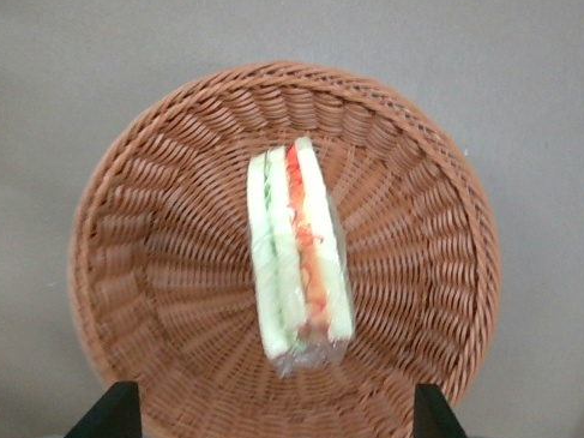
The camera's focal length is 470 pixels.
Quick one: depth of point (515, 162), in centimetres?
Maybe 35.1 centimetres.
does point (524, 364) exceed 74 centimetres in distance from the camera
Nope
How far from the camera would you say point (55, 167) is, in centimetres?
The depth is 37.1 centimetres.
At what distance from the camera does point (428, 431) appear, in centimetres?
I'd say 12.1 centimetres.
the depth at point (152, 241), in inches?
Its depth is about 14.2 inches.
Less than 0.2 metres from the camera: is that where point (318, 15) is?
Nope
